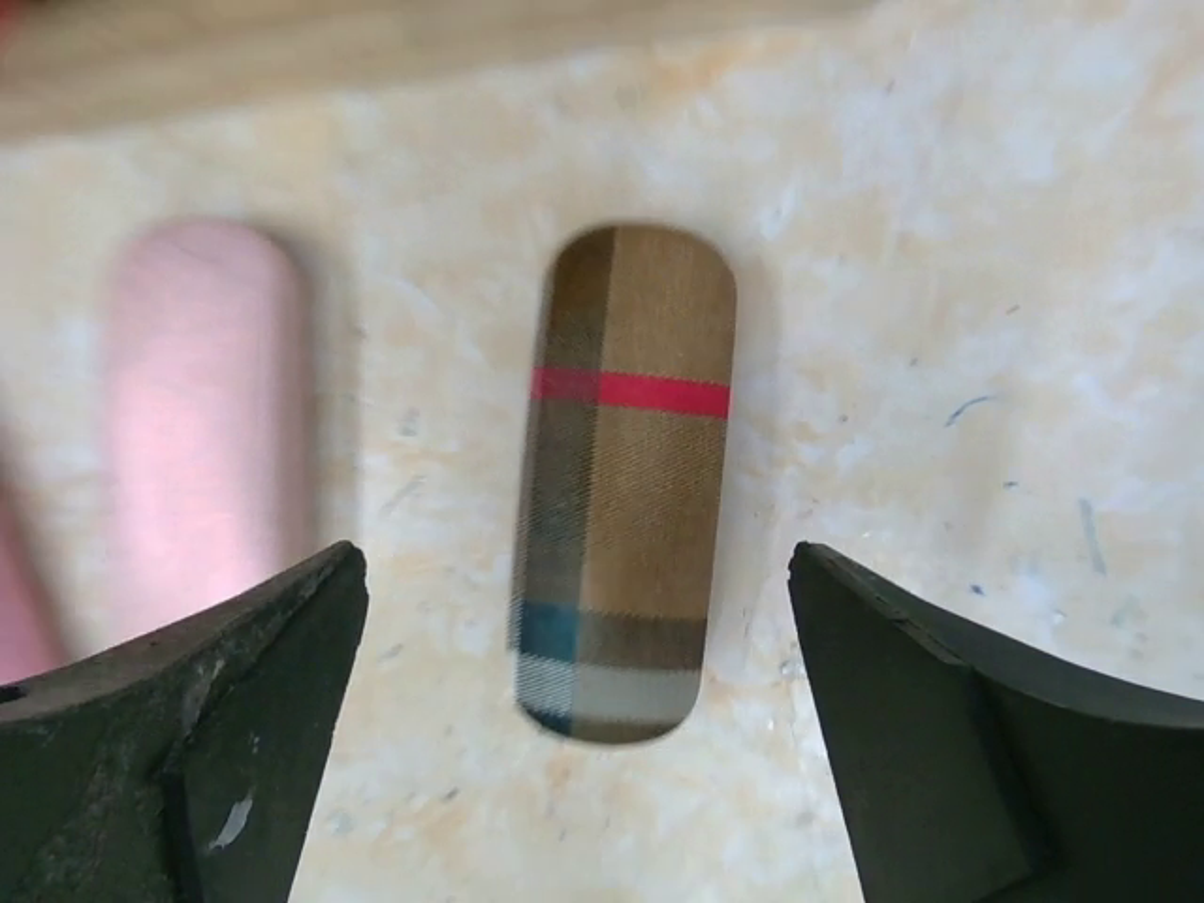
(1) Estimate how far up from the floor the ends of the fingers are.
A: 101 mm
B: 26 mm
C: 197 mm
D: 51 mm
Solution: A
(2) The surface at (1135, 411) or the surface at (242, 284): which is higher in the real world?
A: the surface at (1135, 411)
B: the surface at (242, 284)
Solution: B
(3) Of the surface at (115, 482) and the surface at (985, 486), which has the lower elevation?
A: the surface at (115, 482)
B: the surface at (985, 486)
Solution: B
